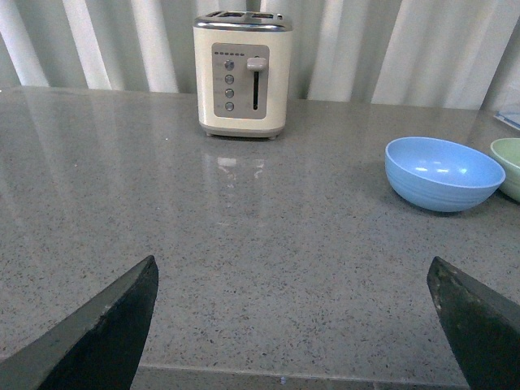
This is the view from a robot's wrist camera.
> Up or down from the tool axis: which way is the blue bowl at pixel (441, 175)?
down
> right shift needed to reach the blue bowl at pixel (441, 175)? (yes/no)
yes
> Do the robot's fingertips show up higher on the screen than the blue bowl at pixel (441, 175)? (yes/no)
no
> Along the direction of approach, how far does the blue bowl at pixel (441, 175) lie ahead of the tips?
about 311 millimetres
